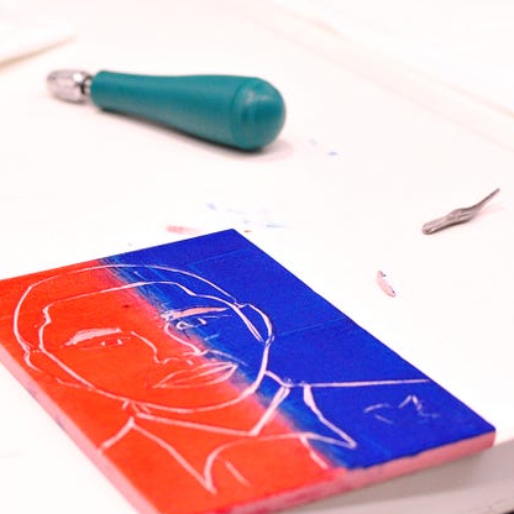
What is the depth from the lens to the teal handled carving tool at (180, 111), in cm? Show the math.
Edges: (47, 75), (285, 121)
True size across the line of sight ≈ 13.7 cm
Size in pixels = √((285 - 47)² + (121 - 75)²) = 242 px
Focal length ≈ 1290 px
Depth = focal length · true size / size in pixels = 1290 · 13.7 / 242 = 73.0 cm
